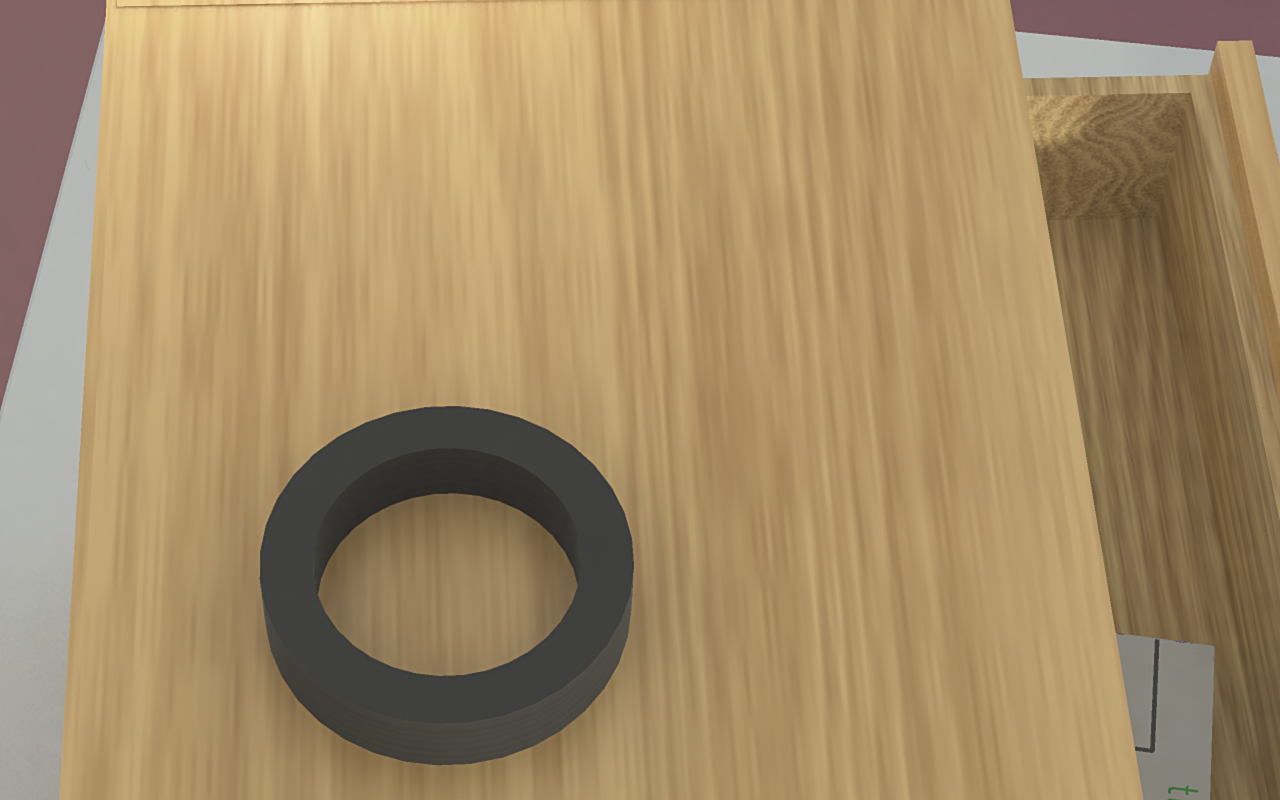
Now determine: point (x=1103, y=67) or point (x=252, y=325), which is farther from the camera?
point (x=1103, y=67)

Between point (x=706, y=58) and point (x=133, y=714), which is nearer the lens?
point (x=133, y=714)

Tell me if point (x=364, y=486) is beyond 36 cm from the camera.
yes

